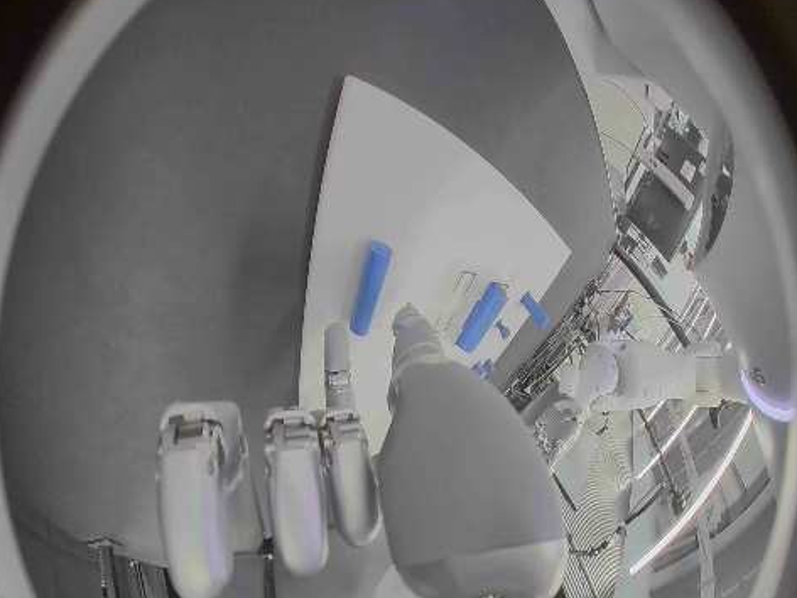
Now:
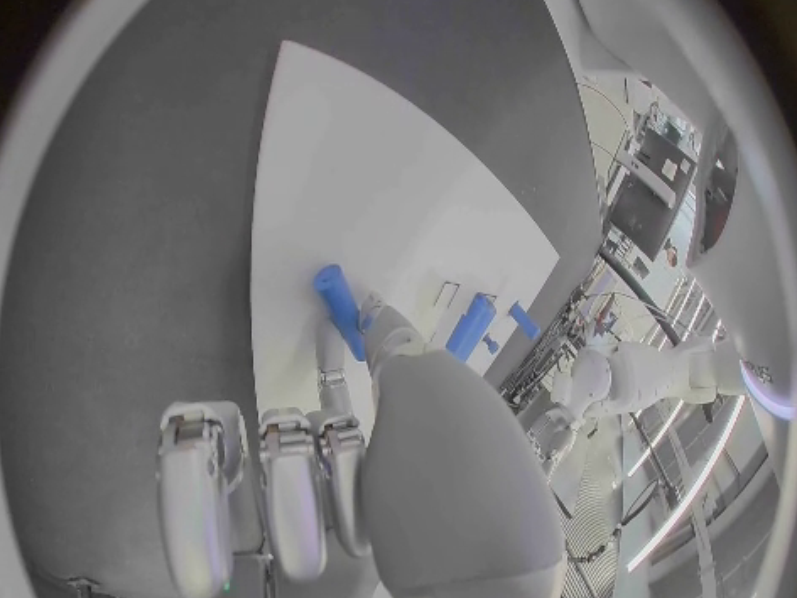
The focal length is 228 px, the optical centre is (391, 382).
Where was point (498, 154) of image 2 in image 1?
[512, 162]
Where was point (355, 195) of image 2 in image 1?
[394, 198]
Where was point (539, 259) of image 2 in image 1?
[550, 253]
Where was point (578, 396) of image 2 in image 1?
[584, 388]
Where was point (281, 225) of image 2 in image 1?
[336, 219]
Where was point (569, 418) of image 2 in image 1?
[576, 409]
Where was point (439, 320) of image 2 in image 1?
[457, 304]
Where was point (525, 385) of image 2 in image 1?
[537, 376]
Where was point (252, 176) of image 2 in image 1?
[314, 178]
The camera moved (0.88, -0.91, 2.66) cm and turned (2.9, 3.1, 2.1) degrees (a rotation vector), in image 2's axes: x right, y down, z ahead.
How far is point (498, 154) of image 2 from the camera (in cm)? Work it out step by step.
In image 1: (512, 162)
Lens distortion: too large to triangulate
Estimated depth ≈ 11.2 cm
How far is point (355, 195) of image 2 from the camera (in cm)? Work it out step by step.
In image 1: (394, 198)
Lens distortion: too large to triangulate
Estimated depth ≈ 8.8 cm
